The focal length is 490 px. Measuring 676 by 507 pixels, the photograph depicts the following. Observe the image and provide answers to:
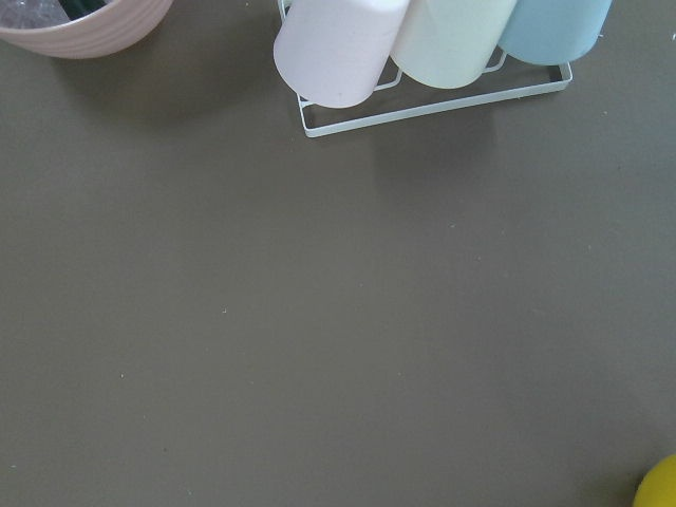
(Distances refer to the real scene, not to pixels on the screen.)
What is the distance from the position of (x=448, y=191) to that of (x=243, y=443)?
0.260 metres

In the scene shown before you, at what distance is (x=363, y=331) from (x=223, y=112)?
0.225 m

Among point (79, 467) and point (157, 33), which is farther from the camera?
point (157, 33)

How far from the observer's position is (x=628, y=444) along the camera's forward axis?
370 millimetres

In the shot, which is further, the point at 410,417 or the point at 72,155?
the point at 72,155

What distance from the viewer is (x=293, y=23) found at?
30.1 centimetres

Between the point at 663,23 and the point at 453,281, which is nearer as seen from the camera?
the point at 453,281

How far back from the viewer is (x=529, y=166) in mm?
410

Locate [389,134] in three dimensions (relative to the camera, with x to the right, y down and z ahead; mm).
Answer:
(43, -104, 420)

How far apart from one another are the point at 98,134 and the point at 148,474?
0.288 metres

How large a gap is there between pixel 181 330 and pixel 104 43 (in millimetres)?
233

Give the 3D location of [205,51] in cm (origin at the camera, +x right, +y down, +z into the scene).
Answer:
(-11.9, -18.4, 44.1)

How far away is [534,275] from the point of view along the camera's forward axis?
0.394 metres

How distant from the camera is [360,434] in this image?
379 millimetres

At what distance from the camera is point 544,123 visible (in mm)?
416

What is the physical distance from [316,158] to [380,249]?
9.6 centimetres

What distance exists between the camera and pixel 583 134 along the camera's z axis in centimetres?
41.3

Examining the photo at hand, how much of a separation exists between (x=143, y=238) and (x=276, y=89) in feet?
0.565

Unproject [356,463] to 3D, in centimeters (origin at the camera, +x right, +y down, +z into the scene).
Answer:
(1.4, 15.8, 37.5)

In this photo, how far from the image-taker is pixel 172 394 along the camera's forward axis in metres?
0.390

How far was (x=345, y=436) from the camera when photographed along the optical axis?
379 millimetres
